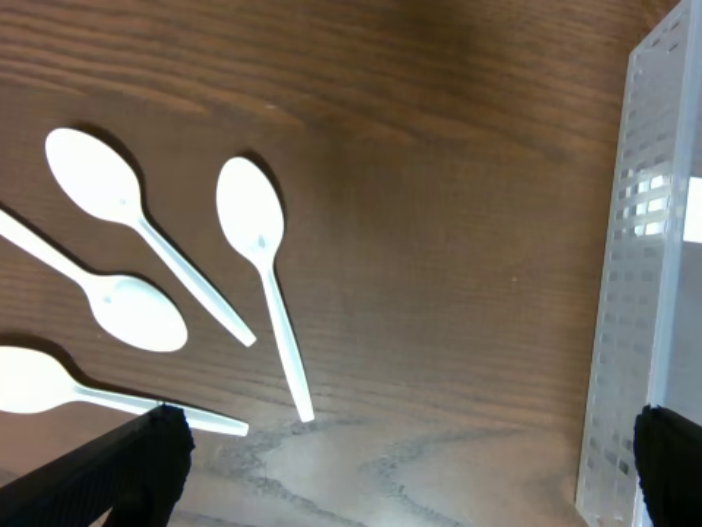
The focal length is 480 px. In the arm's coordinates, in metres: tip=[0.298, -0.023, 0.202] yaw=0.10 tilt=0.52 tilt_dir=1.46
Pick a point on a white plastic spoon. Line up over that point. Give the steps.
White plastic spoon: pixel (97, 177)
Spot straight below the gripper: (364, 332)
Error right in the picture: about -0.165 m
Error up in the picture: about 0.093 m
Picture right, in the arm's axes = (cos(yaw), sin(yaw)) = (cos(0.10), sin(0.10)) = (0.995, 0.100)
Picture up, in the arm's axes = (-sin(yaw), cos(yaw)) = (-0.100, 0.995)
Move = error right * picture right + error up * picture up = -0.165 * (0.995, 0.100) + 0.093 * (-0.100, 0.995) = (-0.173, 0.076) m
New position = tip + move = (0.298, -0.023) + (-0.173, 0.076) = (0.125, 0.053) m
Length of the move = sqrt((-0.173)^2 + 0.076^2) = 0.189 m
Lined up to begin with (within 0.02 m)? 0.189 >= 0.02, so no
